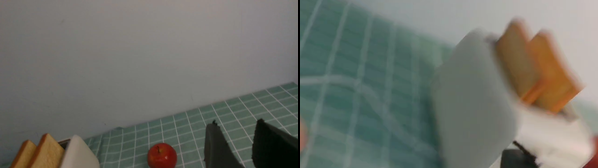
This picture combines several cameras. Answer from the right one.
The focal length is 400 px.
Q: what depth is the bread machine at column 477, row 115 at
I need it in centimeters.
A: 49.2 cm.
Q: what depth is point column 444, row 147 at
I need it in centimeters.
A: 53.6 cm.
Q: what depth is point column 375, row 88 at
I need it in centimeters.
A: 57.1 cm.
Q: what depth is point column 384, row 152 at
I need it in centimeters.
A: 49.5 cm.
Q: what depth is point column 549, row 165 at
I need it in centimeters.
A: 48.7 cm.
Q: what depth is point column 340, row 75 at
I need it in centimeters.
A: 54.5 cm.
